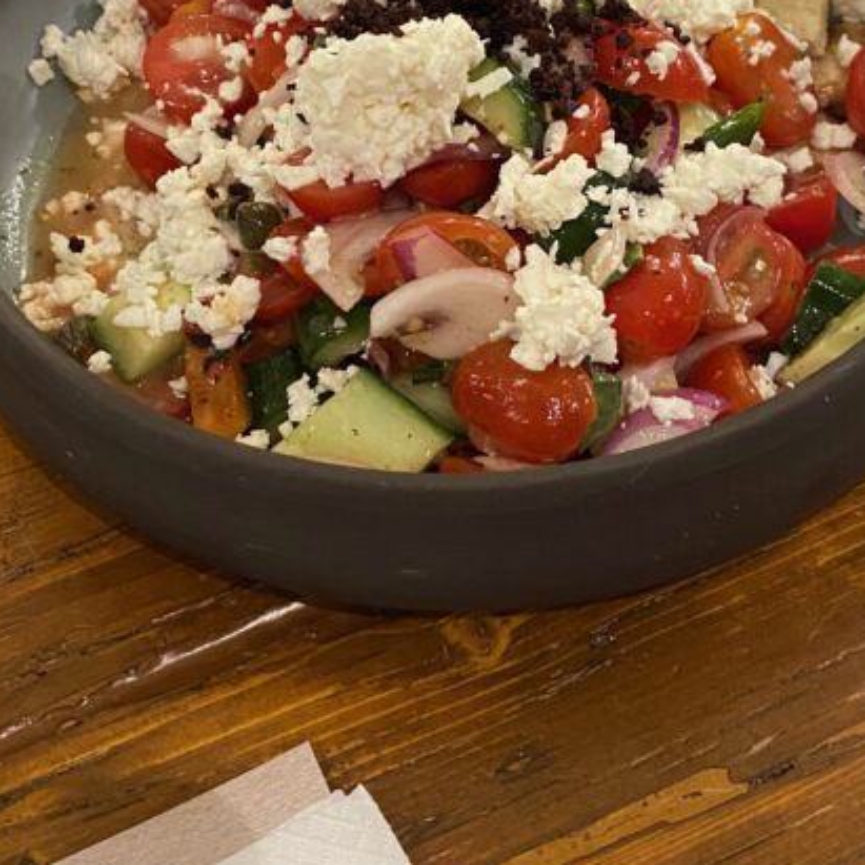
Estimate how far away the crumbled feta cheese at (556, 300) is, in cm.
33.8
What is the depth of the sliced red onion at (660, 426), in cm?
34.8
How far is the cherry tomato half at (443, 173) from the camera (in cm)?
37.4
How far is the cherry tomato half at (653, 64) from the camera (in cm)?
39.4
